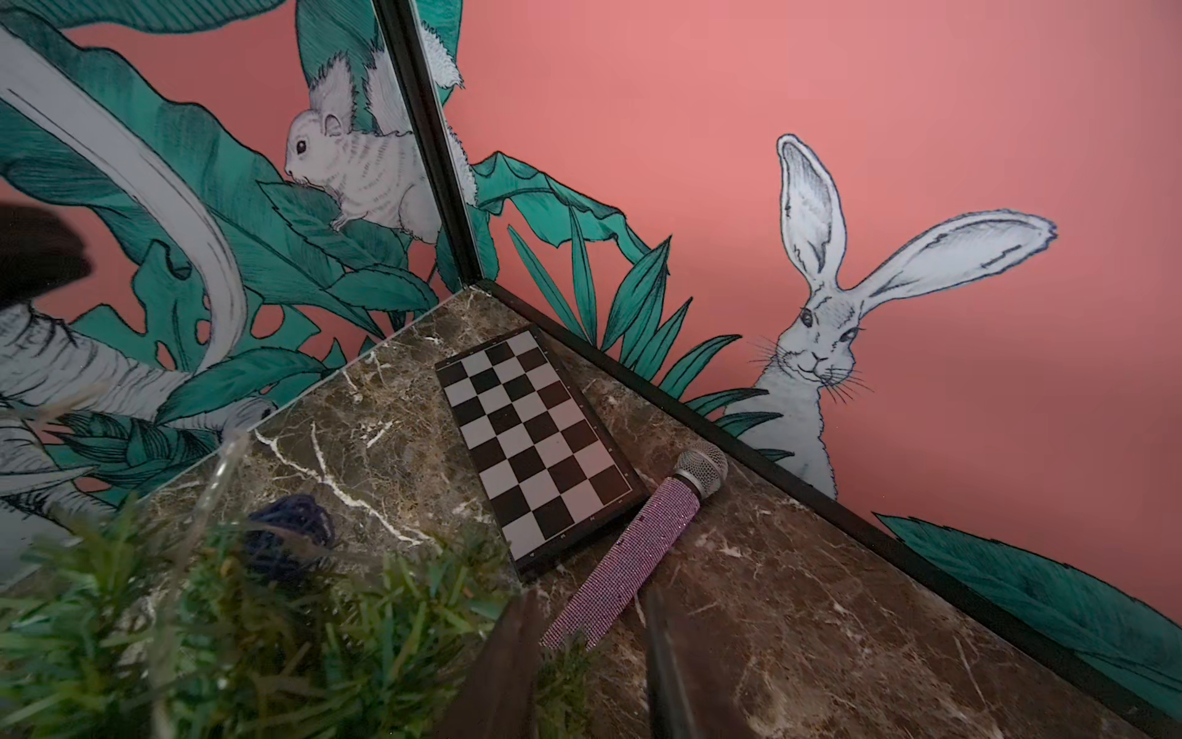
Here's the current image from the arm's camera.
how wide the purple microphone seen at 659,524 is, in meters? 0.039 meters
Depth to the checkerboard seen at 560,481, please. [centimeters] 42.2 centimeters
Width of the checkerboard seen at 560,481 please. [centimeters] 13.8 centimeters
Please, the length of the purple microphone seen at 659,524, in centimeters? 20.2 centimeters
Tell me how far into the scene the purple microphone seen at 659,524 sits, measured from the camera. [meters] 0.382 meters
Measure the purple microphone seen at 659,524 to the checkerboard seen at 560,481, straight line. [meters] 0.105 meters
